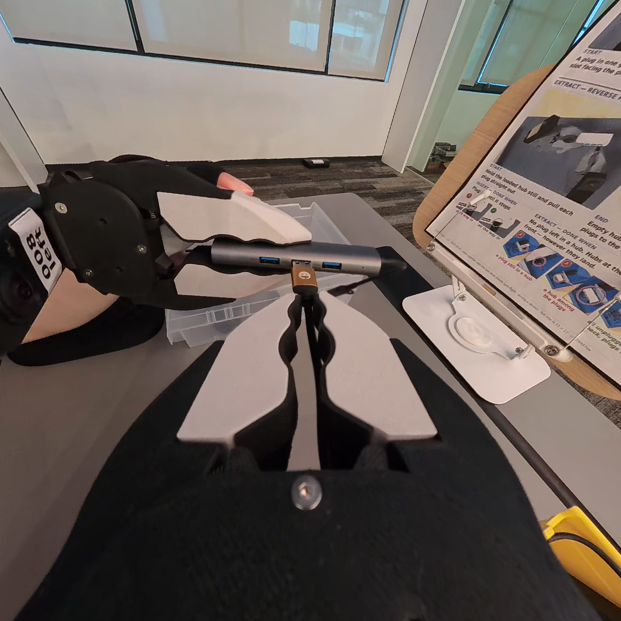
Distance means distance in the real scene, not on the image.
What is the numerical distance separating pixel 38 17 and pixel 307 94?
188.7 centimetres

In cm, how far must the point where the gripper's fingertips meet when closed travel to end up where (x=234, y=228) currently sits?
6.5

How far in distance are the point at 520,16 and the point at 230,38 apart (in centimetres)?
331.4

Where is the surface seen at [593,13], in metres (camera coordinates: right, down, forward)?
(3.517, -3.698, 3.243)

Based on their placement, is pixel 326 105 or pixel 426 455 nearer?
pixel 426 455

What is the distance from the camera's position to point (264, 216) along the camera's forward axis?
15.9 centimetres

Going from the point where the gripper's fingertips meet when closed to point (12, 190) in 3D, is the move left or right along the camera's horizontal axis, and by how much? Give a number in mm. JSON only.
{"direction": "left", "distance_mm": 2092}

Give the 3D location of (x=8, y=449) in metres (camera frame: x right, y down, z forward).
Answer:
(-0.320, 0.147, 0.276)

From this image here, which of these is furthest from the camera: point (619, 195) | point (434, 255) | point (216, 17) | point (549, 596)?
point (216, 17)

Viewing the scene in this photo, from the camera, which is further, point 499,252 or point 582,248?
point 499,252

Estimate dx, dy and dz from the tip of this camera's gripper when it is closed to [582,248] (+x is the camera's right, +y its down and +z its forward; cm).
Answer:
(28.5, -5.8, 12.6)

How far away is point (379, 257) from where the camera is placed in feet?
0.564

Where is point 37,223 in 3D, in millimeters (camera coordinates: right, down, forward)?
(-147, -46, 140)

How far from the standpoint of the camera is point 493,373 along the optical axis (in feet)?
1.360

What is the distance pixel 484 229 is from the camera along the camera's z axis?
0.342 meters

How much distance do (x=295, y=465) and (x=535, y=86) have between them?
52.3 cm

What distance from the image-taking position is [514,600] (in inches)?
1.51

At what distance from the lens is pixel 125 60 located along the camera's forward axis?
1.853 meters

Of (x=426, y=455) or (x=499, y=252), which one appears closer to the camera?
(x=426, y=455)

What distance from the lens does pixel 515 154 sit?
12.51 inches

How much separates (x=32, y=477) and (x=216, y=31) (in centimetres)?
289.6

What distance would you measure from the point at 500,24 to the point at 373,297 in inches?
173.14

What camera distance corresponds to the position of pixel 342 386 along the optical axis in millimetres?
77

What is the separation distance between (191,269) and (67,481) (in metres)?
0.278

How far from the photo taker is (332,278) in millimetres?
379

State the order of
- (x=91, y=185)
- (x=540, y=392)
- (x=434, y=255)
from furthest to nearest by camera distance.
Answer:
(x=540, y=392)
(x=434, y=255)
(x=91, y=185)

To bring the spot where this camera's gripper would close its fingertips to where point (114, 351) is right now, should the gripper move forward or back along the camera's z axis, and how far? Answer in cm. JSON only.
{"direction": "forward", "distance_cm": 21.9}
